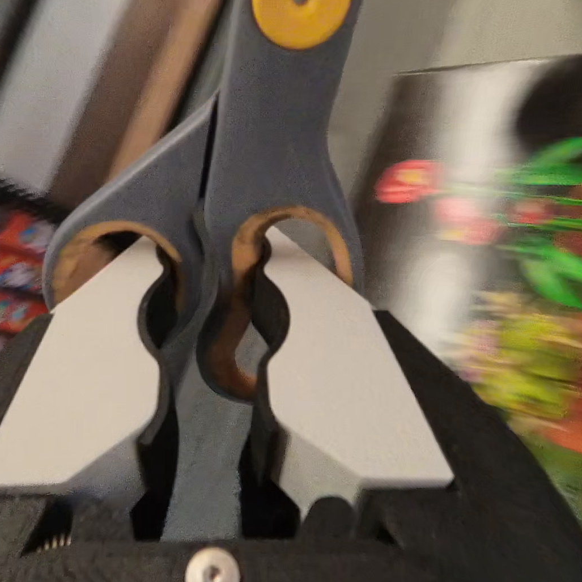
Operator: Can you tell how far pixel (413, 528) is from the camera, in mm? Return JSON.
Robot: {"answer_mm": 64}
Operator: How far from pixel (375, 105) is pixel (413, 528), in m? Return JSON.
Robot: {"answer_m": 0.538}
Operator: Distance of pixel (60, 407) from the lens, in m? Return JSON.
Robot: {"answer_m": 0.071}
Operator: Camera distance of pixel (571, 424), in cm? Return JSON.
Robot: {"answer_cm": 21.5}
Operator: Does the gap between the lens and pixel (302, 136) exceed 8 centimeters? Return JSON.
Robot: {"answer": true}
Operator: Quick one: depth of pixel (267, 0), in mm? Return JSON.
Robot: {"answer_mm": 82}
